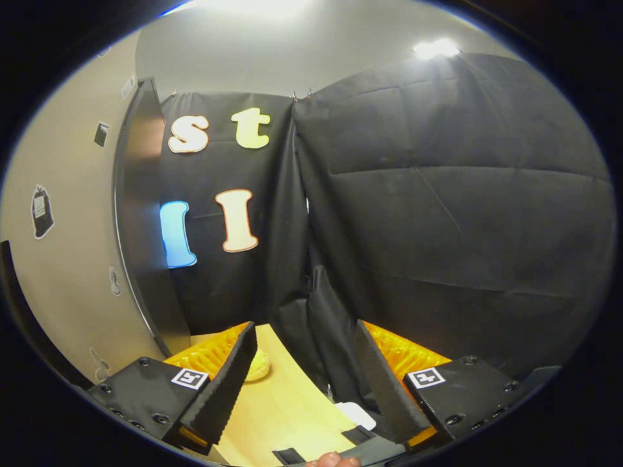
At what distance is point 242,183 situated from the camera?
82.3 cm

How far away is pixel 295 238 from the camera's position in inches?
34.63

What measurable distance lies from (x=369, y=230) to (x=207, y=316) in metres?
0.78

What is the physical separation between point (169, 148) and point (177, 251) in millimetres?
476

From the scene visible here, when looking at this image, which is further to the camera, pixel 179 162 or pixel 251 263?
pixel 251 263

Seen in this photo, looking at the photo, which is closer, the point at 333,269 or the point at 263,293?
the point at 333,269

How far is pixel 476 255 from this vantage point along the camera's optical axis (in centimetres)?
38.9

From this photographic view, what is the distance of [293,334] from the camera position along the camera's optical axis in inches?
35.13

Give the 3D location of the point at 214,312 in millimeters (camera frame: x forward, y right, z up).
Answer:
(785, -425, -391)

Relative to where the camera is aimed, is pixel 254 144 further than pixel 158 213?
Yes

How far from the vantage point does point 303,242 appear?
2.895 feet

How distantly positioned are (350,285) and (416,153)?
21.17 inches

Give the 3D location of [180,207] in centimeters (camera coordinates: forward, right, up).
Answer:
(67.4, -49.6, 11.4)

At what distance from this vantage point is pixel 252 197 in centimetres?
85.1

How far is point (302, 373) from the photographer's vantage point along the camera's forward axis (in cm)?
53.9

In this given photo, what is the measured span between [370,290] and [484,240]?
400mm

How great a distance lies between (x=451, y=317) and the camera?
42.6 cm

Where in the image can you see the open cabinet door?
[141, 207]

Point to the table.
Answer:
(279, 408)
